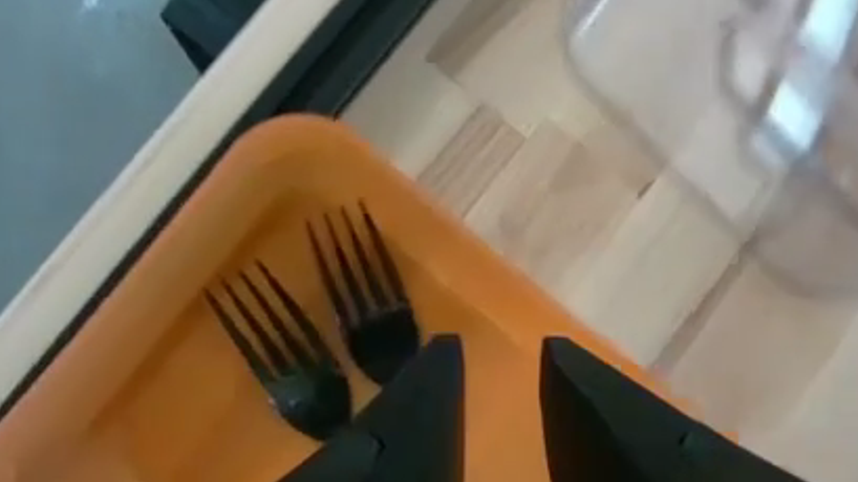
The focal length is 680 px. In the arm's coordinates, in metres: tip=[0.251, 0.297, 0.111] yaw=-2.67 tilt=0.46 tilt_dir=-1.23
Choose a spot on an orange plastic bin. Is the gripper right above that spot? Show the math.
Orange plastic bin: pixel (166, 395)
Going straight down, the gripper lands at: (453, 339)
Gap right in the image ≈ -0.090 m
Gap up in the image ≈ -0.016 m
Image right, in the arm's axes = (cos(yaw), sin(yaw)) = (cos(-2.67), sin(-2.67)) = (-0.891, -0.454)
Image up, in the arm's axes = (-sin(yaw), cos(yaw)) = (0.454, -0.891)
Move = gap right × image right + gap up × image up = -0.090 × (-0.891, -0.454) + (-0.016) × (0.454, -0.891) = (0.073, 0.055) m
Goal = tip + move = (0.251, 0.297) + (0.073, 0.055) = (0.324, 0.352) m
Distance to move = √(0.073² + 0.055²) = 0.091 m
Lined up (within 0.02 m)? 0.091 ≥ 0.02, so no
